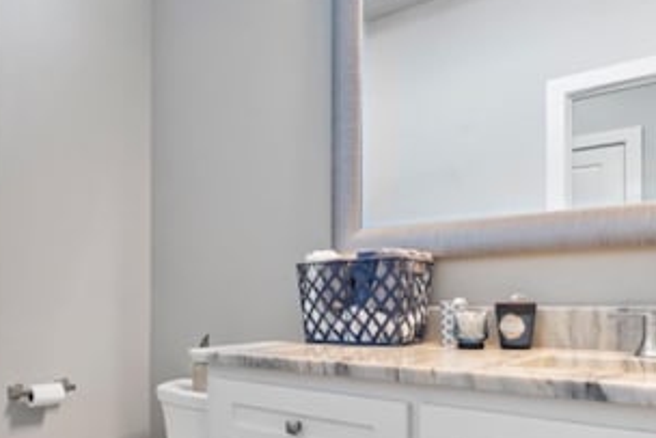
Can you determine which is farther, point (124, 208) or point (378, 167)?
point (124, 208)

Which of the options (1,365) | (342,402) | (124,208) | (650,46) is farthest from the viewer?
(124,208)

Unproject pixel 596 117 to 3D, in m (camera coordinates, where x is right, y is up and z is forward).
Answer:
(0.59, 0.21, 1.44)

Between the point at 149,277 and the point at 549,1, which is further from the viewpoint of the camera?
the point at 149,277

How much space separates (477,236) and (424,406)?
63 centimetres

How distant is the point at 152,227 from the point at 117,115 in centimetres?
44

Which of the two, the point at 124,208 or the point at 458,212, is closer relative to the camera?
the point at 458,212

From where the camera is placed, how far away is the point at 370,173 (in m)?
1.73

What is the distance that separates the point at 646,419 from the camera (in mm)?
817

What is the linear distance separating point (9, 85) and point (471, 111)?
1.43 meters

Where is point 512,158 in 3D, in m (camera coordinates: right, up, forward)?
(0.44, 0.13, 1.53)

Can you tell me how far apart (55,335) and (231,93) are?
1046 millimetres

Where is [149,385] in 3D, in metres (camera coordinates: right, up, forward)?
(-0.72, -0.67, 2.15)

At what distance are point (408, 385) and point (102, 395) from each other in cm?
143

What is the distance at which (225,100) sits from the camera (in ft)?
6.78

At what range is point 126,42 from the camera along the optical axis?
7.41 ft

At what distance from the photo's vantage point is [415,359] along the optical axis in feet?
3.68

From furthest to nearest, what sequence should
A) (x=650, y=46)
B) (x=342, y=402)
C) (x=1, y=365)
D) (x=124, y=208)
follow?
1. (x=124, y=208)
2. (x=1, y=365)
3. (x=650, y=46)
4. (x=342, y=402)

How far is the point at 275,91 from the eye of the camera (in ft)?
6.39

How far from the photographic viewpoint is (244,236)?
1.95m

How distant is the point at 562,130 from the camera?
147 cm

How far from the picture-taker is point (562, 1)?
1.53 metres

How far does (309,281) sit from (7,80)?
1209mm
